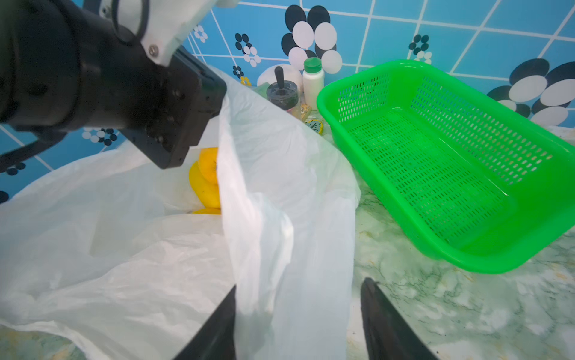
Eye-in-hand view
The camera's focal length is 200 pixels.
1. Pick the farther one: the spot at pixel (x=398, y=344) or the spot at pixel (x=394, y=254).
spot at pixel (x=394, y=254)
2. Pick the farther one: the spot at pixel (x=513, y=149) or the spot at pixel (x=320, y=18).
spot at pixel (x=320, y=18)
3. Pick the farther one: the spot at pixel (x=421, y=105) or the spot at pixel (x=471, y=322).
spot at pixel (x=421, y=105)
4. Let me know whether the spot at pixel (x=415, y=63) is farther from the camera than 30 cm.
Yes
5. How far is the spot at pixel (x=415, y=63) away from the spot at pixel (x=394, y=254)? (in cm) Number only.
37
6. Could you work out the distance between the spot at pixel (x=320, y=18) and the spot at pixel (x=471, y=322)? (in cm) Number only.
58
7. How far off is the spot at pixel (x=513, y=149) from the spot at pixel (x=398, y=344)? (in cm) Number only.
43
